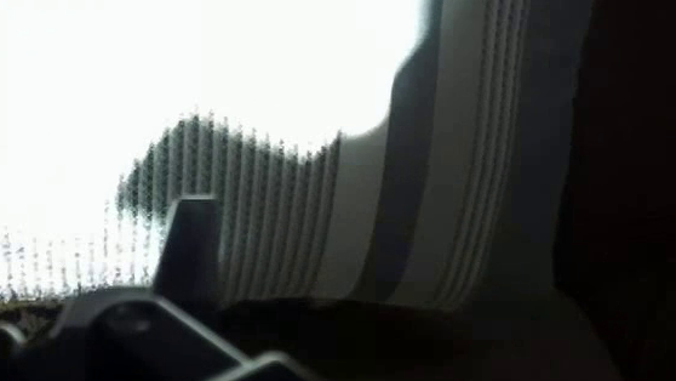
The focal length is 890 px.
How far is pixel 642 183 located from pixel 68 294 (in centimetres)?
52.1

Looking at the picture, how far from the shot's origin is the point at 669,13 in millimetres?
747

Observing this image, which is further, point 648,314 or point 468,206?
point 648,314

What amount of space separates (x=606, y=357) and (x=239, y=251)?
40.8 cm

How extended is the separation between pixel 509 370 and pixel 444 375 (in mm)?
62

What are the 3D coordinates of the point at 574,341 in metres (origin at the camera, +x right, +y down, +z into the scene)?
(0.196, 0.125, 0.763)

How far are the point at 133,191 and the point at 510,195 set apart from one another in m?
0.21

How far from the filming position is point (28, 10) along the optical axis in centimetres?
40.7

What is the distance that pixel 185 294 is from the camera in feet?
0.42

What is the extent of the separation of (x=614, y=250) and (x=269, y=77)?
18.61 inches

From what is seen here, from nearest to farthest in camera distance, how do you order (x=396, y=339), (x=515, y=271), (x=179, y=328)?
(x=179, y=328), (x=515, y=271), (x=396, y=339)

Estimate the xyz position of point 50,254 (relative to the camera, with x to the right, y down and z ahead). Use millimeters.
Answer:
(-149, 33, 454)

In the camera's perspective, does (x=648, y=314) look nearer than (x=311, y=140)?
No

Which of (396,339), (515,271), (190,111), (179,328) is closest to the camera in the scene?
(179,328)

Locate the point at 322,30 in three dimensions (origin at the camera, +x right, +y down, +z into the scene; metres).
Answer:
(-0.008, -0.079, 0.434)

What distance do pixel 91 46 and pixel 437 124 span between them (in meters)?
0.18

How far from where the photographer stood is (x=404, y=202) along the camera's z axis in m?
0.48

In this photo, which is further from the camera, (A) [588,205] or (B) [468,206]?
(A) [588,205]

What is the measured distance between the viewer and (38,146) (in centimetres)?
42.9

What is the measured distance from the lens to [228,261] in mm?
475

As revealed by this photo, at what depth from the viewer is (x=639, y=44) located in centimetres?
74.9

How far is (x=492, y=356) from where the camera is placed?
0.70 m

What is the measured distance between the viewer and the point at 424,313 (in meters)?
0.72
